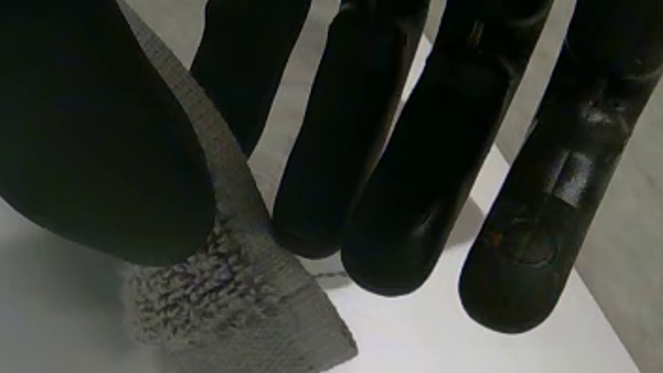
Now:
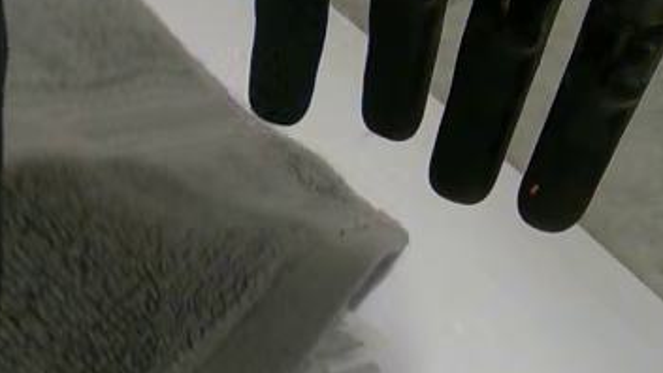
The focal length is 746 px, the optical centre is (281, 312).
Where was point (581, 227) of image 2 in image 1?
[638, 368]
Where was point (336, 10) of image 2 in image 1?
hidden
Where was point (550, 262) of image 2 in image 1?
out of view
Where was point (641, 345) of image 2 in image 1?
out of view
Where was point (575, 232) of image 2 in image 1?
out of view
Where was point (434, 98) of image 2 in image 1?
hidden
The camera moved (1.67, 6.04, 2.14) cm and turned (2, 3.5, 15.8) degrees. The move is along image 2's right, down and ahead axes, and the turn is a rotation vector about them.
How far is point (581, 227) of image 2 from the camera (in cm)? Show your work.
Match in image 1: (638, 368)
Lens distortion: small
Corrected for the turn = (638, 368) rotated by (-2, -3.5, -15.8) degrees = (590, 301)
Shift in y = 301 − 227 = 74 px
Pixels from centre = 301 − 312 = -11 px
Depth = (focal length × move down − pixels from centre × move ahead) / shift = (746 × 6.04 − (-11) × 2.14) / 74 = (4505.84 − (-23.54)) / 74 = 4529.38 / 74 = 61.2 cm
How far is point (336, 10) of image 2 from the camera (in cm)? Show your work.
Match in image 1: hidden, so can't triangulate
Depth ≈ 62.8 cm
